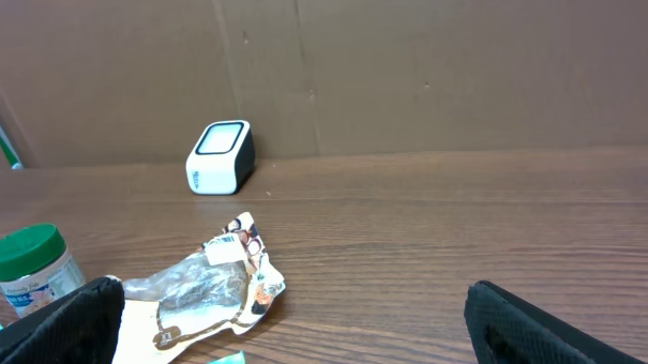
Question: How far is the jar from me, looking through this camera, in metres? Just the number.
Answer: 0.339

Question: Should the end effector go left or right so it's aligned with the jar?
Answer: left

